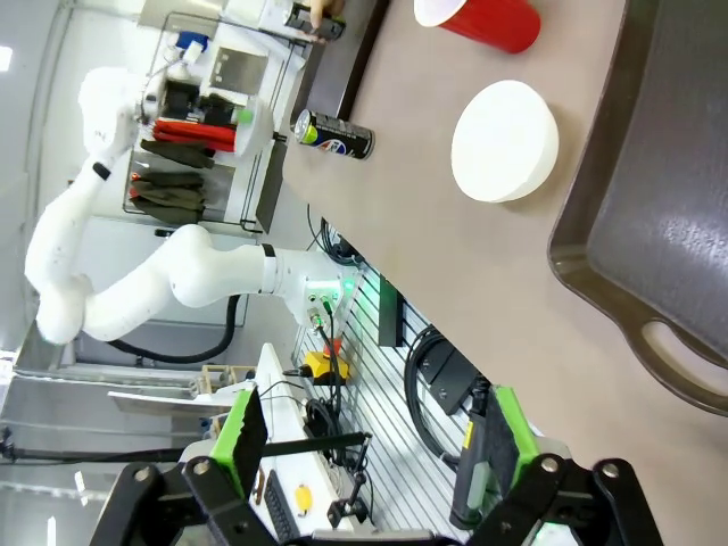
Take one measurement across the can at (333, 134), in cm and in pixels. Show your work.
Physical size ≈ 4.9 cm
Edges: (329, 150), (339, 119)
Size in pixels = √((339 - 329)² + (150 - 119)²) = 33 px
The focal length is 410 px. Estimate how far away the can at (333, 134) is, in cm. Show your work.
Distance from the camera = focal length × physical size / size in pixels = 410 × 4.9 / 33 = 60.9 cm
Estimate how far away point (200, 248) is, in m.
0.794
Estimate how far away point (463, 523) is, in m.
0.512
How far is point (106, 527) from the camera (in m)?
0.065
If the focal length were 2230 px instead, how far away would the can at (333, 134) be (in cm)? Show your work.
Distance from the camera = focal length × physical size / size in pixels = 2230 × 4.9 / 33 = 331.1 cm
